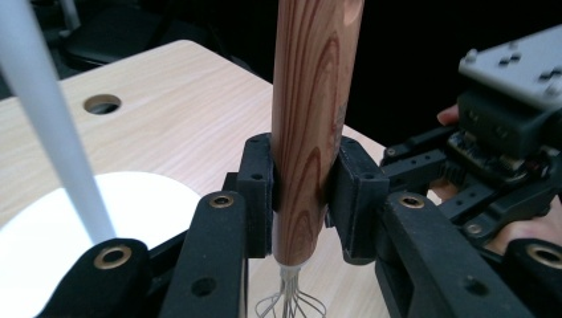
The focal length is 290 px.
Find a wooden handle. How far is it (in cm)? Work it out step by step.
Pixel: (312, 118)
Opposite edges: (272, 128), (341, 134)
Apparent span = sqrt((341 - 272)^2 + (134 - 128)^2) = 69 px
Physical span ≈ 2.1 cm
Distance = focal length * physical span / apparent span = 290 * 2.1 / 69 = 8.8 cm
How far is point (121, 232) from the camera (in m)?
0.288
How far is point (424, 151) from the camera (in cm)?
20.2
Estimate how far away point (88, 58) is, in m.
0.819
